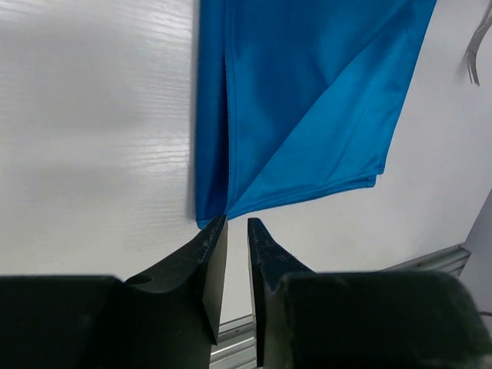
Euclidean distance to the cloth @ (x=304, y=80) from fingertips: 16 cm.
